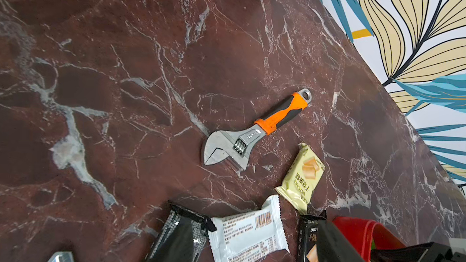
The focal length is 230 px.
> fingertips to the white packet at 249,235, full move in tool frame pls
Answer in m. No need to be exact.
left 0.00 meters; down 0.14 meters; forward 0.09 meters
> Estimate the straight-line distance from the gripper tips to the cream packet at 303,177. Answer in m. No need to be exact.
0.22 meters
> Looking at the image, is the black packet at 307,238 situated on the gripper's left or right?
right
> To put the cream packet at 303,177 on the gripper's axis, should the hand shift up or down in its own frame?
down
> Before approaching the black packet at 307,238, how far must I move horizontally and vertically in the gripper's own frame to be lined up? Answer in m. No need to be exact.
right 0.07 meters; down 0.18 meters
